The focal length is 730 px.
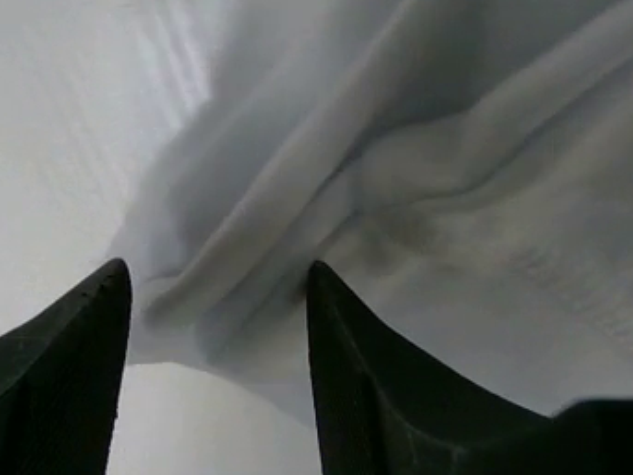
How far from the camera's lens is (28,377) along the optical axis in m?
0.084

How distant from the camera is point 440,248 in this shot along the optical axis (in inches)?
6.34

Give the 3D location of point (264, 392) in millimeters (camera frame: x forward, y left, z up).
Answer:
(225, 16, -47)

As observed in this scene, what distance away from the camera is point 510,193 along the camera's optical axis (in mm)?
151

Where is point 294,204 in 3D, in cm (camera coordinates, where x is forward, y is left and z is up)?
(15.3, 0.5, 0.7)

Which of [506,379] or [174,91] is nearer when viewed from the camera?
[174,91]

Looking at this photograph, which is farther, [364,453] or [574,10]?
[574,10]

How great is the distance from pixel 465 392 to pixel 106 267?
0.260ft

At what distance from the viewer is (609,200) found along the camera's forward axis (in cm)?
15.0

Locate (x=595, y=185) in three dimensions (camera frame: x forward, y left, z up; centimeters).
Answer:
(14.8, -5.5, 1.0)

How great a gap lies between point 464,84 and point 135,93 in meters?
0.073

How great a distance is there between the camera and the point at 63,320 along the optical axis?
0.105 metres

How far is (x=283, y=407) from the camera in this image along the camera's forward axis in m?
0.232

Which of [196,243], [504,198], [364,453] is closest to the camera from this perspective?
[364,453]

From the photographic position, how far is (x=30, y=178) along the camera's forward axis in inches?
7.22

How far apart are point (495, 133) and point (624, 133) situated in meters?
0.024

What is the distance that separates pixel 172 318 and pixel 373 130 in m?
0.068

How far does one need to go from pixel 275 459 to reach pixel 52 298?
9.6 cm

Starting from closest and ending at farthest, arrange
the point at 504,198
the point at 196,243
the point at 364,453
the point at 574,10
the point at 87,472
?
the point at 364,453 < the point at 87,472 < the point at 574,10 < the point at 504,198 < the point at 196,243

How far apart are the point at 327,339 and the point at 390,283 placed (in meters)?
0.058

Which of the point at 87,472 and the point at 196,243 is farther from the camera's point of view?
the point at 196,243

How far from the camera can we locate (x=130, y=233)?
19.1cm

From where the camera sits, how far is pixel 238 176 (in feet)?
0.549
